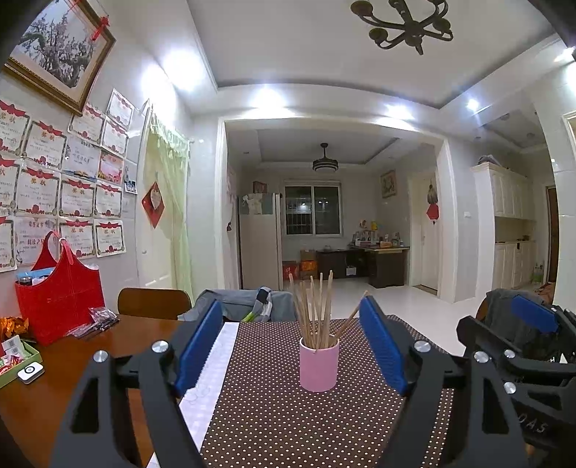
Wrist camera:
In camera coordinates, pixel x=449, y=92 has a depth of 162.0 cm.
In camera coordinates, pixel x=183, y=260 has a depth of 216.7 cm.
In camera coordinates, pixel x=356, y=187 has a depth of 474.6 cm.
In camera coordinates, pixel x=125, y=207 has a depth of 114.8 cm.
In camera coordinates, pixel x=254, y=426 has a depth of 26.8 cm.
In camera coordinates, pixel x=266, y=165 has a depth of 451.7 cm.
